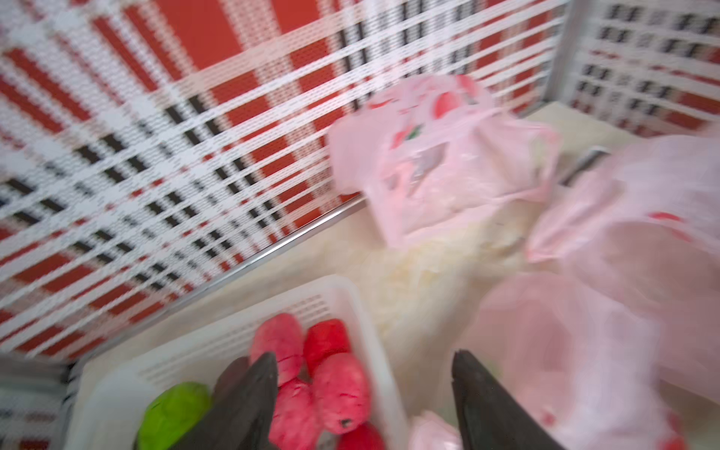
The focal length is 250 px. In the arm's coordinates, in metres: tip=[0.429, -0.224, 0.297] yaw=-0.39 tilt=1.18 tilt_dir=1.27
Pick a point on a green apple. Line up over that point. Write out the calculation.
Green apple: pixel (173, 409)
Going straight down, the gripper lands at: (405, 415)
Offset right in the image ≈ -0.238 m
Offset up in the image ≈ 0.009 m
Image right, in the arm's axes = (cos(yaw), sin(yaw)) = (cos(-0.39), sin(-0.39)) = (0.925, -0.380)
Image up, in the arm's axes = (-sin(yaw), cos(yaw)) = (0.380, 0.925)
Move = offset right · image right + offset up · image up = -0.238 · (0.925, -0.380) + 0.009 · (0.380, 0.925) = (-0.217, 0.099) m
New position = tip + move = (0.429, -0.224) + (-0.217, 0.099) = (0.212, -0.125) m
Length of the move = √((-0.217)² + 0.099²) = 0.239 m
Lined up to begin with (within 0.02 m)? 0.239 ≥ 0.02, so no
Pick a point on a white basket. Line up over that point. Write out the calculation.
White basket: pixel (351, 290)
Going straight down, the gripper lands at: (405, 415)
Offset right in the image ≈ -0.054 m
Offset up in the image ≈ 0.123 m
Image right, in the arm's axes = (cos(yaw), sin(yaw)) = (cos(-0.39), sin(-0.39)) = (0.925, -0.380)
Image up, in the arm's axes = (-sin(yaw), cos(yaw)) = (0.380, 0.925)
Move = offset right · image right + offset up · image up = -0.054 · (0.925, -0.380) + 0.123 · (0.380, 0.925) = (-0.003, 0.134) m
New position = tip + move = (0.429, -0.224) + (-0.003, 0.134) = (0.426, -0.090) m
Length of the move = √((-0.003)² + 0.134²) = 0.134 m
Lined up to begin with (within 0.02 m)? 0.134 ≥ 0.02, so no
